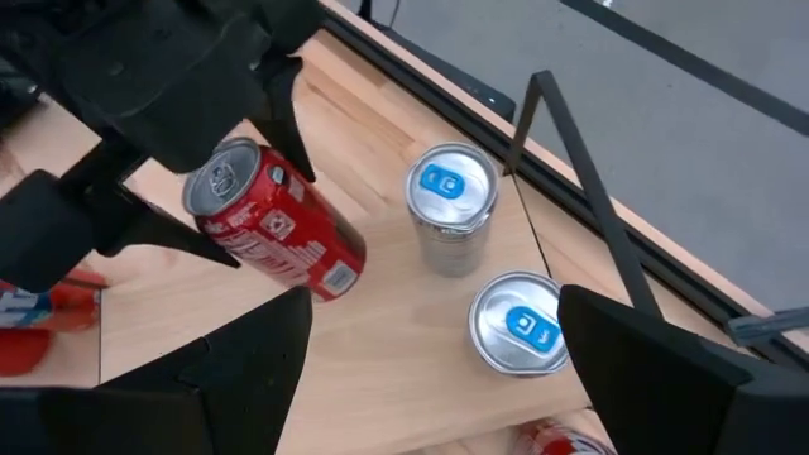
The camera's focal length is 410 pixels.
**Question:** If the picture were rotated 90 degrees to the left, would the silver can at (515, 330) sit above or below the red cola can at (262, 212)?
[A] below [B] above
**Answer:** B

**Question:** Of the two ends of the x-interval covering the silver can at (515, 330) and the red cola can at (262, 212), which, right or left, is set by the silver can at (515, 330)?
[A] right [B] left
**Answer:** A

